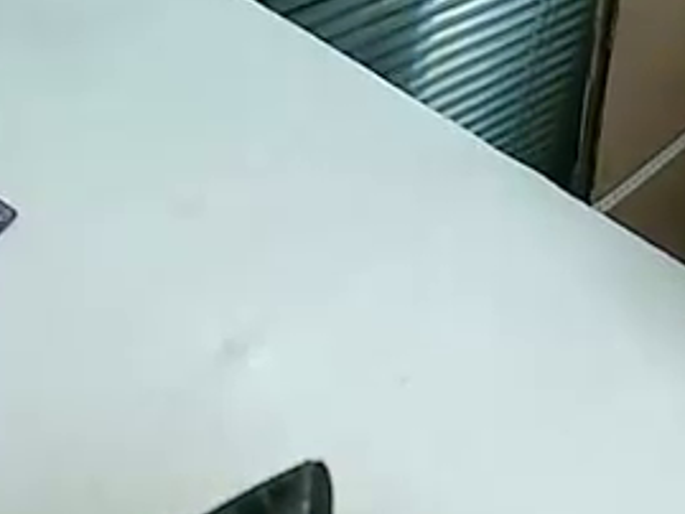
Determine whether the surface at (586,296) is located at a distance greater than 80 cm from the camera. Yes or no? No
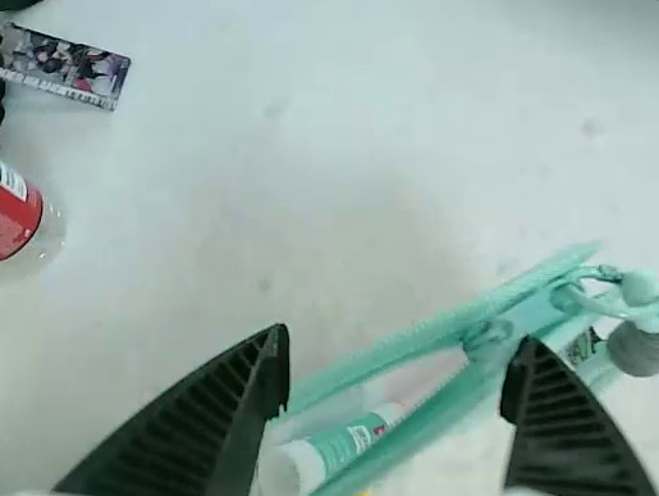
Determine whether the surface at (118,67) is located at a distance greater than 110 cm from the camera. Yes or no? No
